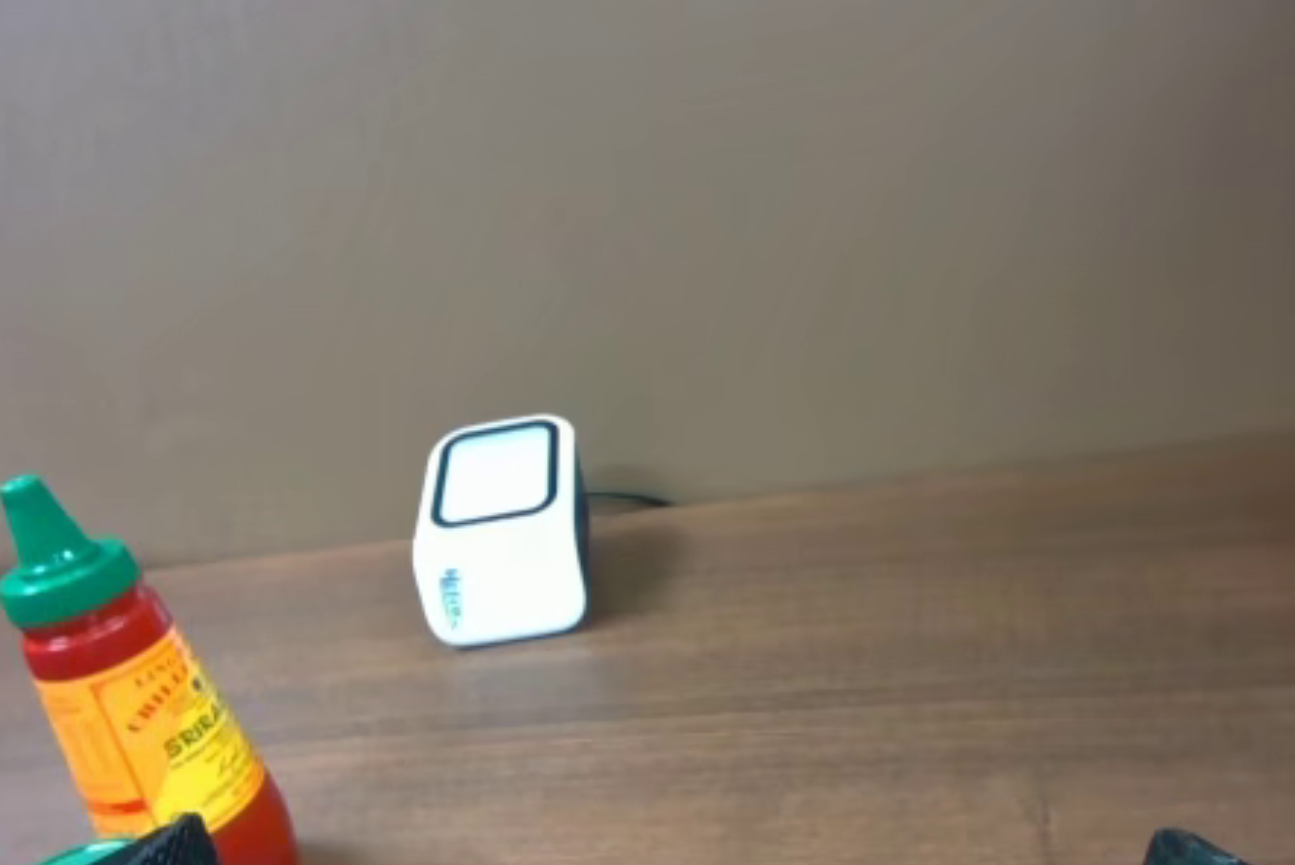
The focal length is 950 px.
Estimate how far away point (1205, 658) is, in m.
0.403
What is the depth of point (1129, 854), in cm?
31.8
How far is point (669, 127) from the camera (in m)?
0.543
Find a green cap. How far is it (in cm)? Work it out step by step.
Pixel: (65, 579)
Edges: (16, 477), (84, 614)
Size in the image = sqrt((84 - 16)**2 + (614 - 477)**2) = 153 px
Physical size ~ 4.7 cm
Depth = focal length * physical size / size in the image = 950 * 4.7 / 153 = 29.2 cm
